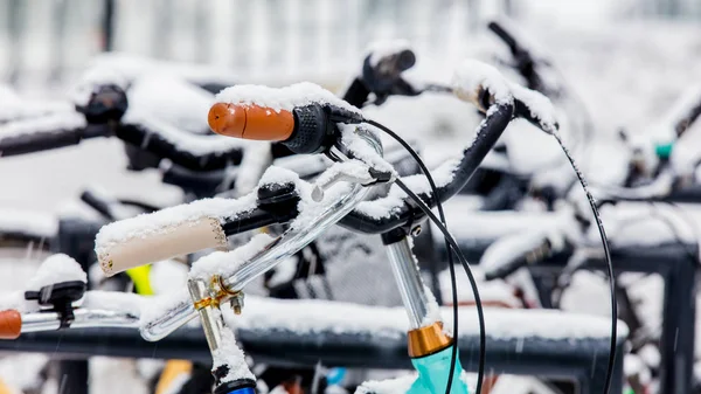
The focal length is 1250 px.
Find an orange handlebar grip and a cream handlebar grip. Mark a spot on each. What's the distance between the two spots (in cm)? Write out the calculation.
Orange handlebar grip: pixel (251, 122), depth ≈ 105.8 cm
Cream handlebar grip: pixel (162, 244), depth ≈ 109.4 cm
Offset in the image plane ≈ 13.3 cm
Depth offset = 109.4 - 105.8 = 3.6 cm
Distance = √(offset in the image plane² + depth offset²) = √(13.3² + 3.6²) = 13.8 cm
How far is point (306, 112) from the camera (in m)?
1.114
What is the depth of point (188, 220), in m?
1.110
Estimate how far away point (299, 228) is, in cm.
112.7
